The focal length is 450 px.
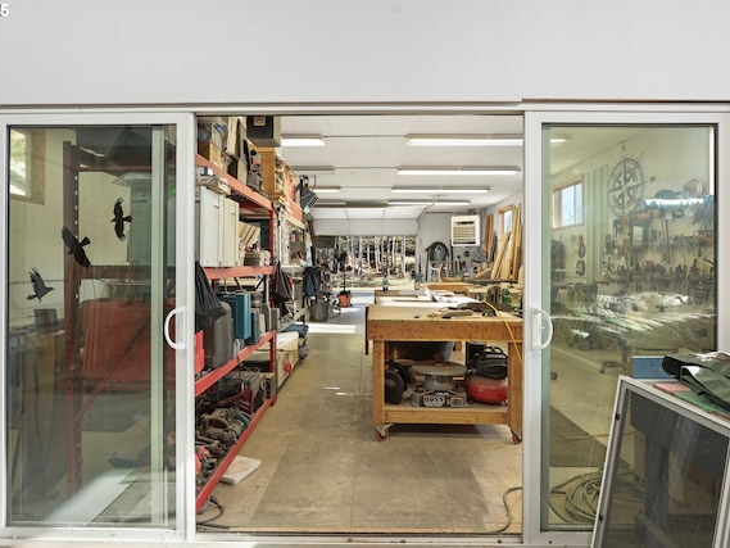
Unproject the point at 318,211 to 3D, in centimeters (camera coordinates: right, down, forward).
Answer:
(-130, -177, 1250)

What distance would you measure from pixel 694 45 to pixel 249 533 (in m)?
3.03

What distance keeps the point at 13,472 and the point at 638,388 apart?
2.73m

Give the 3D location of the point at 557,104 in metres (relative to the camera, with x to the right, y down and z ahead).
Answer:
(0.86, -0.76, 1.99)

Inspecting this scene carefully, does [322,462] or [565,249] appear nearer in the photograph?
[565,249]

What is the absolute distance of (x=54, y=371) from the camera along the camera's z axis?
2054 mm

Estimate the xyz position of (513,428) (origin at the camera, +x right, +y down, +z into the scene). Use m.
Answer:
(1.09, 1.13, 3.29)

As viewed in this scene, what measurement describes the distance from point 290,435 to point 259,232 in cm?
177

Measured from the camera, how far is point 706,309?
2035 mm

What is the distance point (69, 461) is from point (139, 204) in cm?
124

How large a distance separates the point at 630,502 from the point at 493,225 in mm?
9920

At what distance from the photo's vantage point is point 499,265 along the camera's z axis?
379 inches

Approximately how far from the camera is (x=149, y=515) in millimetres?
2055

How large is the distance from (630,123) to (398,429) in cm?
269

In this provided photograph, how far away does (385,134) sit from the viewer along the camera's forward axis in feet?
18.4

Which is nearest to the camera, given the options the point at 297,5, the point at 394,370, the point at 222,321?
the point at 297,5

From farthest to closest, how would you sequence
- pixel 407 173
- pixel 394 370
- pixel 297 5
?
1. pixel 407 173
2. pixel 394 370
3. pixel 297 5

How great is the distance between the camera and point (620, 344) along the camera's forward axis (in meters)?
2.10

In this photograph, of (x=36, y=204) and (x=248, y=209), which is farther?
(x=248, y=209)

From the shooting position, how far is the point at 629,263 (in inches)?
81.0

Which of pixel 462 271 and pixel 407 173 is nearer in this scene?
pixel 407 173

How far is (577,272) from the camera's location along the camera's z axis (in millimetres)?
2061

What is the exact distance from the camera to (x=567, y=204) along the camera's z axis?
2.05m
